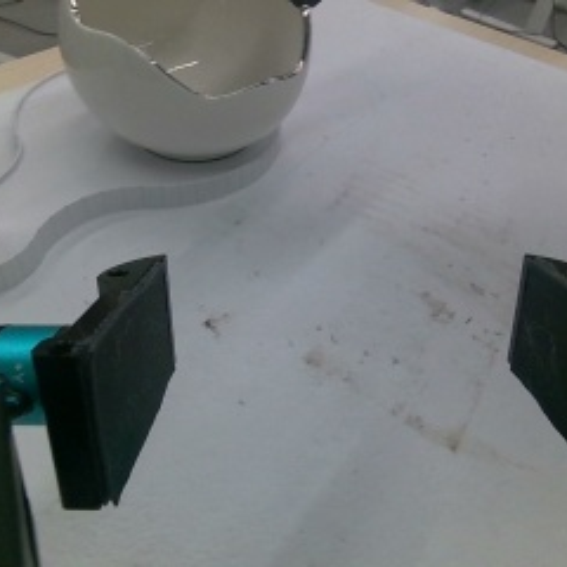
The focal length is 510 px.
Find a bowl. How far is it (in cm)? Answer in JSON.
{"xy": [187, 67], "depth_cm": 33.6}
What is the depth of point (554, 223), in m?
0.335
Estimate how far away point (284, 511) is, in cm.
18.6
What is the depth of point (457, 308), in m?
0.270
